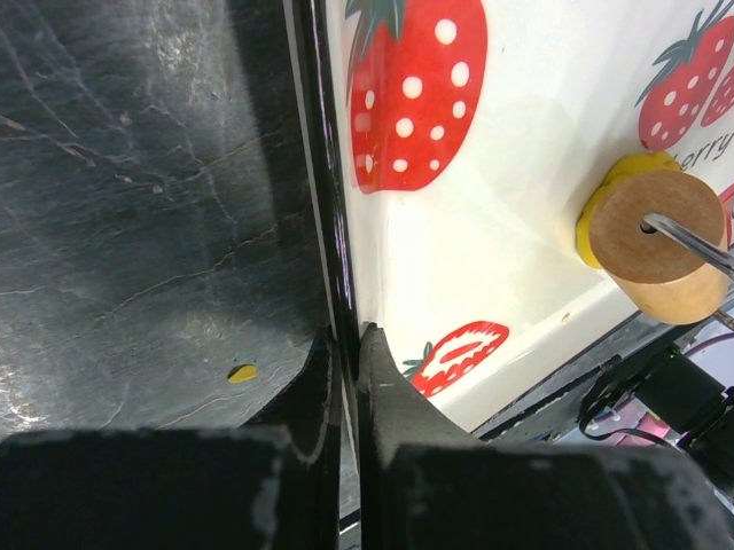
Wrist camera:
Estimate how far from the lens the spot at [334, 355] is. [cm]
It's about 11.8cm away.
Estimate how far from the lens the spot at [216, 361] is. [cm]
It's about 13.3cm away.
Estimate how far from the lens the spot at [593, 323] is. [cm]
It's about 30.9cm away.
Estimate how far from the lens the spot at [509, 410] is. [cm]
It's about 32.9cm away.
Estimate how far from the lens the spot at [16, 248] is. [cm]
It's about 8.4cm away.
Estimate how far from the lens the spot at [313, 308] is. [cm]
It's about 14.3cm away.
